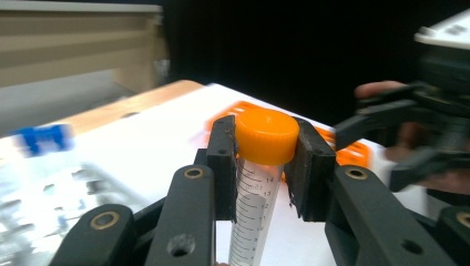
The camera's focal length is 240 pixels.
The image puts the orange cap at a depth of 0.09 meters.
